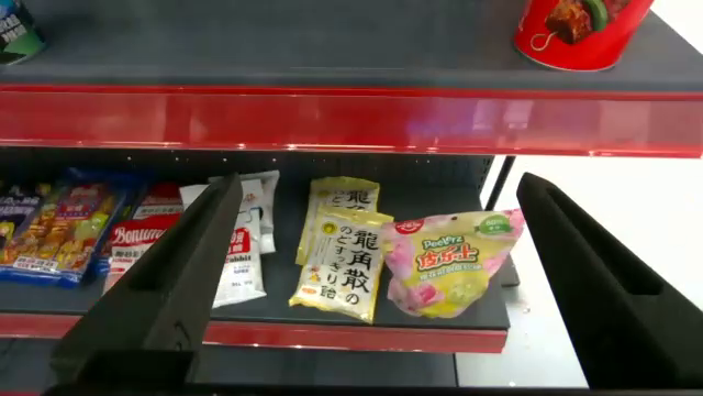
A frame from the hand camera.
Judging from the image, how far is the pink bag at (456, 264) from the yellow packet at (343, 259)?

18.9 centimetres.

Judging from the image, how far is the spot at (538, 92) from the spot at (49, 177)?

89.1 centimetres.

Judging from the image, how far is the spot at (457, 182) from the spot at (88, 287)?

68.8 centimetres.

